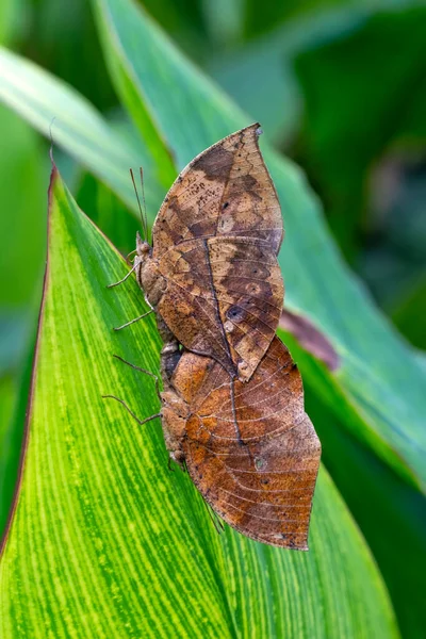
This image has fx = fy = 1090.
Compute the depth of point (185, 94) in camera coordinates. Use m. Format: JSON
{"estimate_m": 0.390}
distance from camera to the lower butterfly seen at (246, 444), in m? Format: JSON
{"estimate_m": 0.278}
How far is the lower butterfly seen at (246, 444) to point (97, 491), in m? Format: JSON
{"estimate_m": 0.046}
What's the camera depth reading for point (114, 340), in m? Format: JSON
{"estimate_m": 0.254}
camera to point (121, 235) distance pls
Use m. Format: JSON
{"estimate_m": 0.348}
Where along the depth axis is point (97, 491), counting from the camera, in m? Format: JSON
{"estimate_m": 0.249}
